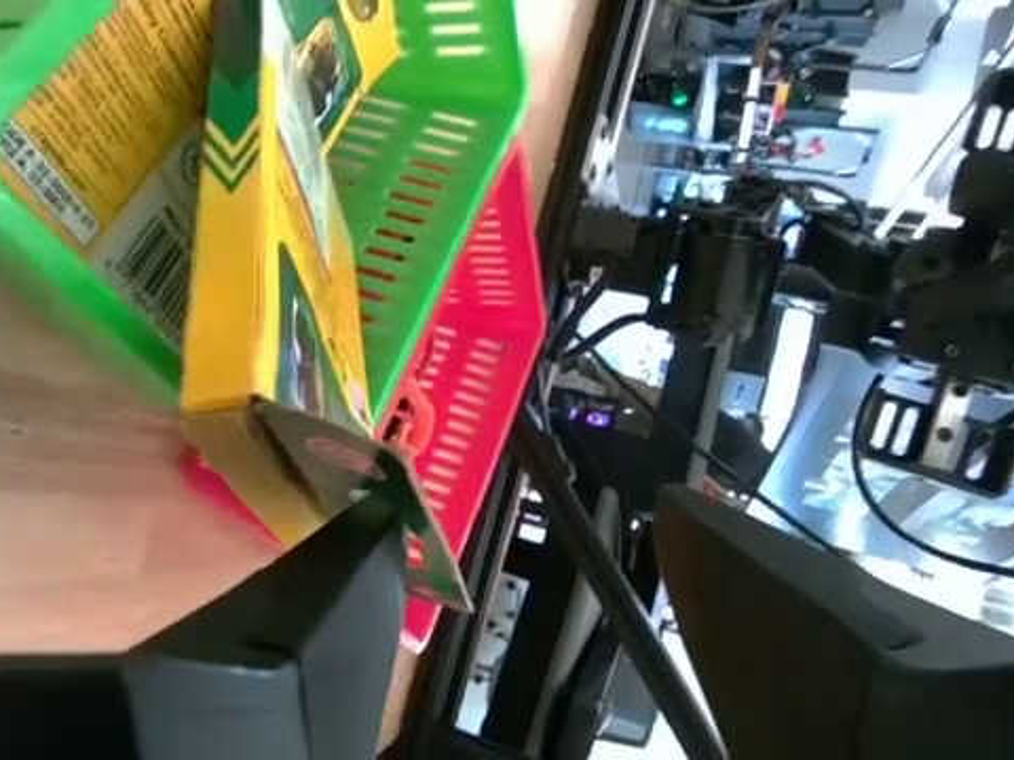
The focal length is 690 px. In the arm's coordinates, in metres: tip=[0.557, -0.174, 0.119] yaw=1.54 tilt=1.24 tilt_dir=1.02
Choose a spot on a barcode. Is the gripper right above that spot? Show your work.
Barcode: at (155, 264)
Where the gripper would land: (14, 334)
Error right in the image ≈ 0.020 m
Error up in the image ≈ 0.011 m
Image right, in the arm's axes = (cos(yaw), sin(yaw)) = (cos(1.54), sin(1.54)) = (0.031, 1.000)
Image up, in the arm's axes = (-sin(yaw), cos(yaw)) = (-1.000, 0.031)
Move = error right × image right + error up × image up = 0.020 × (0.031, 1.000) + 0.011 × (-1.000, 0.031) = (-0.010, 0.020) m
New position = tip + move = (0.557, -0.174) + (-0.010, 0.020) = (0.547, -0.154) m
Distance to move = √((-0.010)² + 0.020²) = 0.022 m
Lined up (within 0.02 m)? 0.022 ≥ 0.02, so no
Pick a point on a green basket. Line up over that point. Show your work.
Green basket: at (427, 136)
Where the gripper would land: (14, 334)
Error right in the image ≈ 0.118 m
Error up in the image ≈ -0.008 m, after correcting for the viewing angle (in raw pixels, the point is above the landing spot)
Image right, in the arm's axes = (cos(yaw), sin(yaw)) = (cos(1.54), sin(1.54)) = (0.031, 1.000)
Image up, in the arm's axes = (-sin(yaw), cos(yaw)) = (-1.000, 0.031)
Move = error right × image right + error up × image up = 0.118 × (0.031, 1.000) + (-0.008) × (-1.000, 0.031) = (0.012, 0.118) m
New position = tip + move = (0.557, -0.174) + (0.012, 0.118) = (0.569, -0.056) m
Distance to move = √(0.012² + 0.118²) = 0.119 m
Lined up before the move (within 0.02 m)? 0.119 ≥ 0.02, so no
